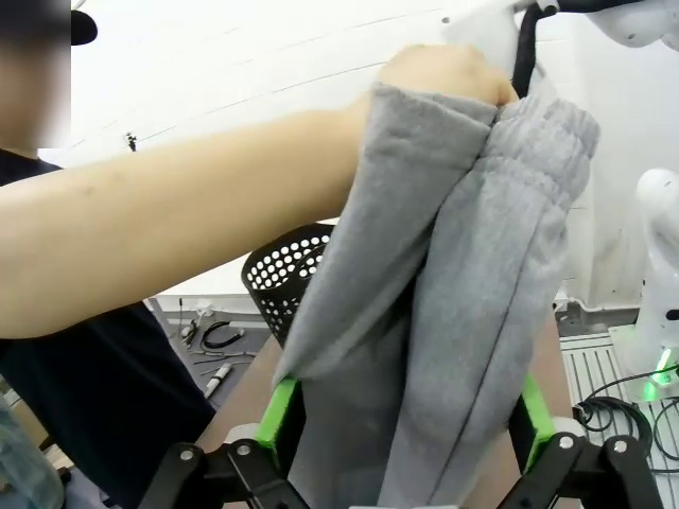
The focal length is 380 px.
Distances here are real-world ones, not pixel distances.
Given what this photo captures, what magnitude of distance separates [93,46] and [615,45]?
111.24 inches

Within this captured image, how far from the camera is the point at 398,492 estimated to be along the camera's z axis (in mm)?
134

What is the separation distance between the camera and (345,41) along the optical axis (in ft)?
5.03

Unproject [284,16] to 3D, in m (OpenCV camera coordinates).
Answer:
(-0.248, -1.132, 1.529)

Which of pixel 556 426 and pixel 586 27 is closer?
pixel 556 426

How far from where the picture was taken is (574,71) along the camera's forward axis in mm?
1246

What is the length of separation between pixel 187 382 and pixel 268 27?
5.352 ft

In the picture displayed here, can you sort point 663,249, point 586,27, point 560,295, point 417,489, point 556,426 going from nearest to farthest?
point 556,426 → point 417,489 → point 663,249 → point 586,27 → point 560,295

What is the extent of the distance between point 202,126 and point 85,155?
1.12 metres

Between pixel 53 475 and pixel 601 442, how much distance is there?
7.227ft

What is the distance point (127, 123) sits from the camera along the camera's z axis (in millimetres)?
2037

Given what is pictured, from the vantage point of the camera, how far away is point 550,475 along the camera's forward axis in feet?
0.23

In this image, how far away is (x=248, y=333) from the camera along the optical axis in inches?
96.03

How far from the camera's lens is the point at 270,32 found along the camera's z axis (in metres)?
1.58

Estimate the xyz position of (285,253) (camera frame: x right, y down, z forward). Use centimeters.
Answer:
(-11.5, -1.3, 83.8)

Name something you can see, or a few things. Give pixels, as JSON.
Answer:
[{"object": "hanging pants", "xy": [456, 266]}]

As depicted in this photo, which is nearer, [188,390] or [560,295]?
[188,390]

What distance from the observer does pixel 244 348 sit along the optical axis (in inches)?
90.33
